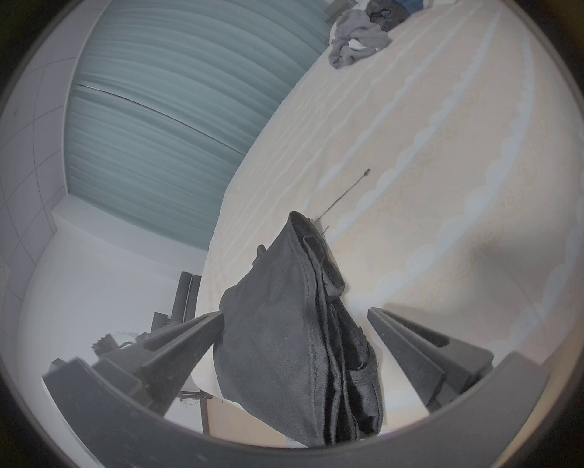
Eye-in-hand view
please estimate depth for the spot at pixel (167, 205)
around 1645 mm
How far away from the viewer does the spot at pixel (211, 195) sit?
around 1716 mm
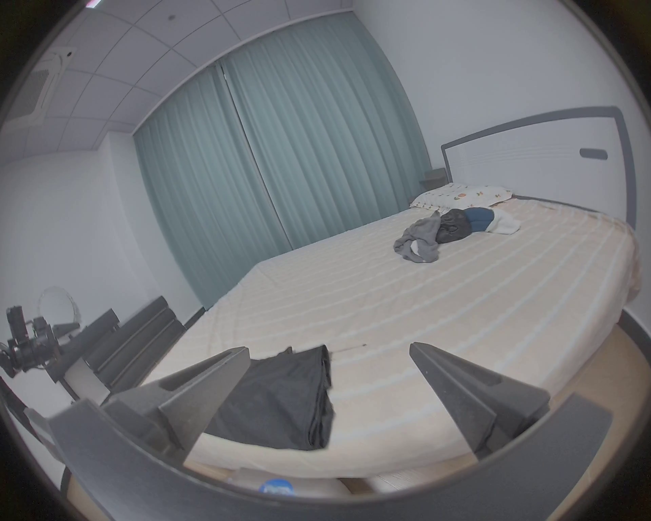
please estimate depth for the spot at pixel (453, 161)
around 1140 mm
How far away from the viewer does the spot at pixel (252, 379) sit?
around 351 mm
